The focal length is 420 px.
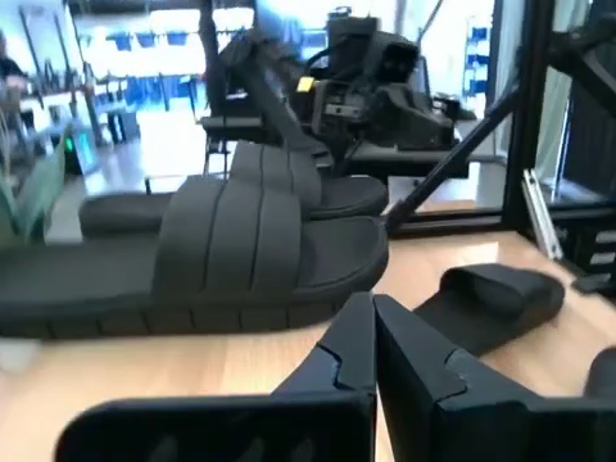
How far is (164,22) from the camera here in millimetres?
3848

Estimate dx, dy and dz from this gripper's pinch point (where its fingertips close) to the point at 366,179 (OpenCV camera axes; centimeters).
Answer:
(3.9, -6.9, 28.4)

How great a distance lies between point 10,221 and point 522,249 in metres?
0.67

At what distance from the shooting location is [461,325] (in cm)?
43.5

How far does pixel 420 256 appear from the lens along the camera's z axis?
2.128ft

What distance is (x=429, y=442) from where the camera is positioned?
0.202 feet

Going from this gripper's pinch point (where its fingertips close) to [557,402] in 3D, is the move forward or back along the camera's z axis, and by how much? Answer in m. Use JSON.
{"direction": "back", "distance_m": 0.075}

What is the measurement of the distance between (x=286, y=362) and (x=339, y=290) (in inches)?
8.29

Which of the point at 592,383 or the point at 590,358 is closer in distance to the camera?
the point at 592,383

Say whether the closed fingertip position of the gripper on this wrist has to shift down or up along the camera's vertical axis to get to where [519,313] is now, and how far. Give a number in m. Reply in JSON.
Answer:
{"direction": "down", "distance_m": 0.068}

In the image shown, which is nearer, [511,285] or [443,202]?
[511,285]

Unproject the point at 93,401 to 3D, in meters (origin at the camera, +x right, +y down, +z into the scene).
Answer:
(-0.204, 0.162, 0.404)

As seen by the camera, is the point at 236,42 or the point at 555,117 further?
the point at 555,117

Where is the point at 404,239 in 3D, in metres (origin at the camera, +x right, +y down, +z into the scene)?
(0.168, 0.015, 0.709)

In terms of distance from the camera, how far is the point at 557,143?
10.782ft

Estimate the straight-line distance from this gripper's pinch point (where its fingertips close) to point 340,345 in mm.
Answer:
37

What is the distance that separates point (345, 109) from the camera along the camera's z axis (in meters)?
0.44

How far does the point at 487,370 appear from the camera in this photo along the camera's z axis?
64 mm

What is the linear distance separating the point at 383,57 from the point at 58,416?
0.48 m

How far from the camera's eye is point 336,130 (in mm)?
451

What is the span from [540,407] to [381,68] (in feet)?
1.54

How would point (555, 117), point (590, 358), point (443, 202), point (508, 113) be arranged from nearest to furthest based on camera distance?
point (590, 358) < point (508, 113) < point (443, 202) < point (555, 117)

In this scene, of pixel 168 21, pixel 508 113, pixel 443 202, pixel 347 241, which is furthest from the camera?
pixel 168 21

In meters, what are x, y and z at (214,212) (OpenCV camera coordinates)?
(-0.057, -0.011, 0.259)

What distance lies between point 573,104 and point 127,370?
3.74m

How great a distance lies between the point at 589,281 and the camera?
53.0 cm

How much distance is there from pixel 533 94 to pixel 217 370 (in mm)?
601
